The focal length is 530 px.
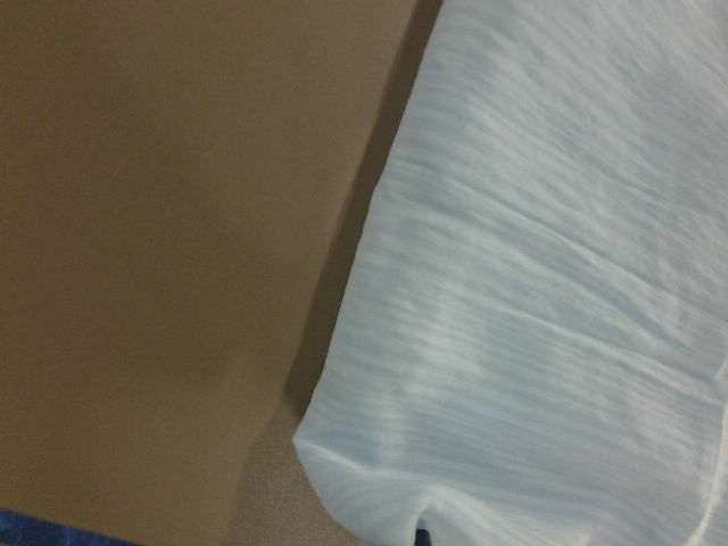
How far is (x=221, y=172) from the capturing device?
152 millimetres

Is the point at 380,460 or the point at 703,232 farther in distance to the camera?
the point at 703,232

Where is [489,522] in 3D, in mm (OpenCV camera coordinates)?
(42, 84, 179)

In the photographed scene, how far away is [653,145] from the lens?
190 mm

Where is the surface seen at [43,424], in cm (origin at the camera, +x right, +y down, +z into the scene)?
(-9.0, 4.2, 14.7)

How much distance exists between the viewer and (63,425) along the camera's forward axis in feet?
0.488

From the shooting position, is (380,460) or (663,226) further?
(663,226)

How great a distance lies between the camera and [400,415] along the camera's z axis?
6.70 inches

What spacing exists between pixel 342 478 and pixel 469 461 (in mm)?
46

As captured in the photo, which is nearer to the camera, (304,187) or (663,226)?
(304,187)

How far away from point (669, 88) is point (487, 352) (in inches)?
4.54

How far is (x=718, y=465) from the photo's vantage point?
0.216 metres

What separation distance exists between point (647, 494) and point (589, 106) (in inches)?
5.93

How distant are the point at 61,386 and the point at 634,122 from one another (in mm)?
202

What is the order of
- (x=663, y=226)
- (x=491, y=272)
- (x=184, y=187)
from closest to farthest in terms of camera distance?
(x=184, y=187) → (x=491, y=272) → (x=663, y=226)

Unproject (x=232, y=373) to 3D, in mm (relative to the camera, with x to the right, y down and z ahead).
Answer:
(-40, 29, 159)

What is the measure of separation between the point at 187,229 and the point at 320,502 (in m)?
0.096

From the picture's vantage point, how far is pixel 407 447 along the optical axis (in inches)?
6.76

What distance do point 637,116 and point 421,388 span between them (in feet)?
0.400

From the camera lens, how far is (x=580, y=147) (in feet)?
0.592

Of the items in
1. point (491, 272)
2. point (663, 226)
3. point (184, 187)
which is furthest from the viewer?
point (663, 226)

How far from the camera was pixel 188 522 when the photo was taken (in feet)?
0.528

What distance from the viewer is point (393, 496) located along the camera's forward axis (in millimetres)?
161
